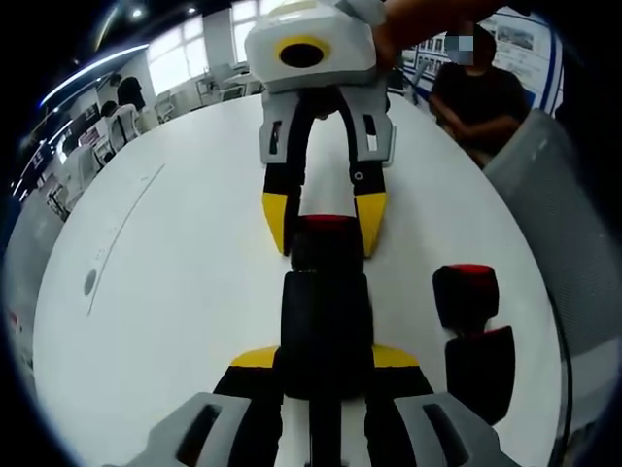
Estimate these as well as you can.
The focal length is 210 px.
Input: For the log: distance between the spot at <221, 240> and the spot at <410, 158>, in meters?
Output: 0.261
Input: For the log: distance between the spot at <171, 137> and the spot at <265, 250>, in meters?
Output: 0.501
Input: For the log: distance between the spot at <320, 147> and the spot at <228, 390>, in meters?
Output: 0.284
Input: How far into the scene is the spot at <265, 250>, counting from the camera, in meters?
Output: 0.167
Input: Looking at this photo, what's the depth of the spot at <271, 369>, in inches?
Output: 3.1
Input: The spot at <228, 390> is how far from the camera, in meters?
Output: 0.061
